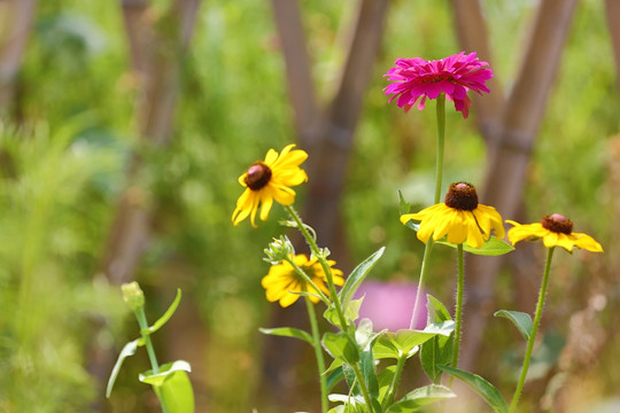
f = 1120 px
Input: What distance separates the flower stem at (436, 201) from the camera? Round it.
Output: 0.74 m
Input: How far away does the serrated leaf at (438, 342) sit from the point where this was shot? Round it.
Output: 0.76 m
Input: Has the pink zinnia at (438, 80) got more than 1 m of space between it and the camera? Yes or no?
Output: no
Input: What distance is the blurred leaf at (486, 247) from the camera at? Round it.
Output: 0.75 m
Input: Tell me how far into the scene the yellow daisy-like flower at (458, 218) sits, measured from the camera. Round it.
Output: 0.70 m
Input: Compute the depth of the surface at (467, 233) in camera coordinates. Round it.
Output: 0.70 m
